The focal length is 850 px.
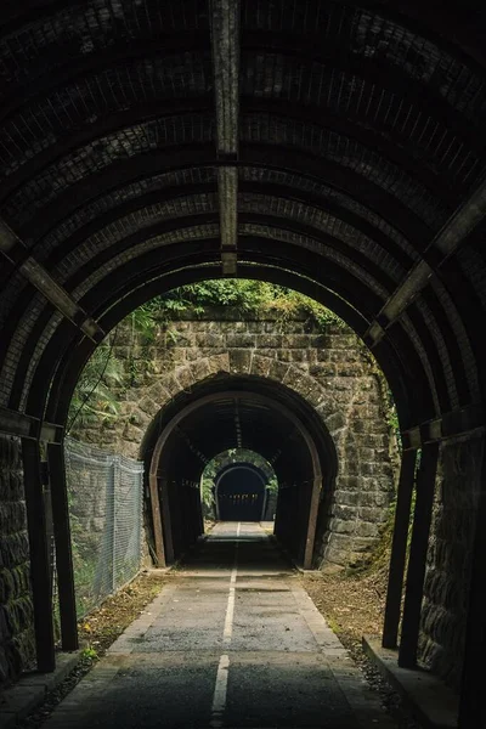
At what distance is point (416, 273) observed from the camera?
660 cm

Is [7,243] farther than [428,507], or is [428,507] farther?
[428,507]

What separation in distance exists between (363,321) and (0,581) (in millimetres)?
4580

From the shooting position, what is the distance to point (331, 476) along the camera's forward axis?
17594mm

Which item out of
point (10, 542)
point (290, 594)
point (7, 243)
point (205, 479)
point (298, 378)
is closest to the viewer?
point (7, 243)

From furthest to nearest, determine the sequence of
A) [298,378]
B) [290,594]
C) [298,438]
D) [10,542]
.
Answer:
[298,438] > [298,378] > [290,594] > [10,542]

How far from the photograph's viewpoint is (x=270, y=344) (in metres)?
16.6

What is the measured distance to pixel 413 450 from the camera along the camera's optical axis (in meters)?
8.36

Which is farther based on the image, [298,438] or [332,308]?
[298,438]

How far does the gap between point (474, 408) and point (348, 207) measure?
1945 millimetres

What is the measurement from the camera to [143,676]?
772 cm

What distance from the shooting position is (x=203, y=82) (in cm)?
523

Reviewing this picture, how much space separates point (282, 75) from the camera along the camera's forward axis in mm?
5137

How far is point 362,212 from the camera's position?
6.82 meters

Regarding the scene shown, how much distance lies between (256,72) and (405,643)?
16.5ft

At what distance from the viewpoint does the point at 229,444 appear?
1329 inches

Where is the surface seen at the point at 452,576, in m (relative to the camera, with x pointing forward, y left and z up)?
(7.04, -1.73, -1.75)

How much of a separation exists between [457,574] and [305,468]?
1545 cm

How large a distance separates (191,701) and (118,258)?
395 centimetres

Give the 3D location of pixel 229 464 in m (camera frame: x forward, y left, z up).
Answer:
(54.81, 0.90, -6.46)

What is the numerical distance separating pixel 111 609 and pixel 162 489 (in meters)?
7.20

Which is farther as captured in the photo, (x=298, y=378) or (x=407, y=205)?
(x=298, y=378)

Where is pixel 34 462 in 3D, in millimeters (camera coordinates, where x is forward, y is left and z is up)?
(7516, 1843, -865)
